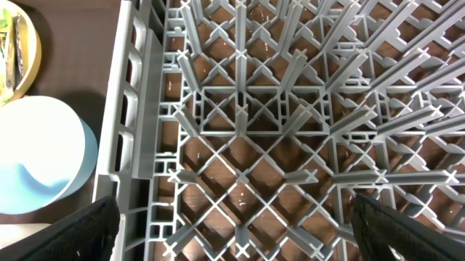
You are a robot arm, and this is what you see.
Check whether the blue bowl located at (36, 156) sits less than 200 mm away from the jaw tips. (yes/no)
No.

